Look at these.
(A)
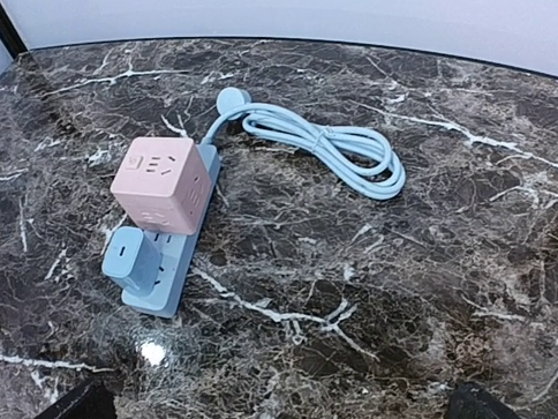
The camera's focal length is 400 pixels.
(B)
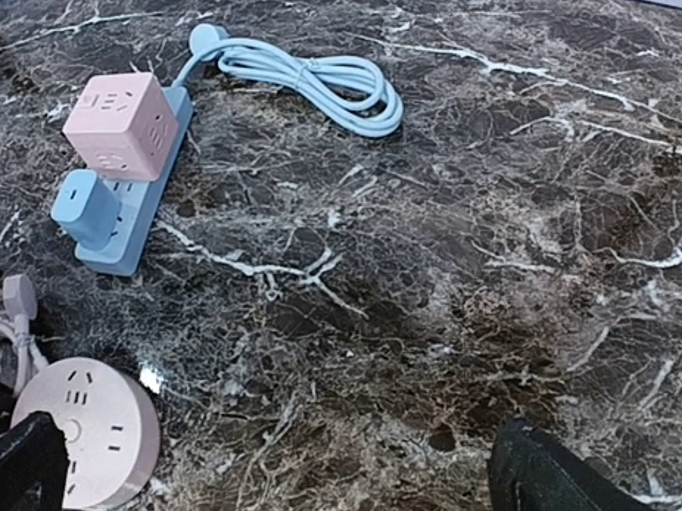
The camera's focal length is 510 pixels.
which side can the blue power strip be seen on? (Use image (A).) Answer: left
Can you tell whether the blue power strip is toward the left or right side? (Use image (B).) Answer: left
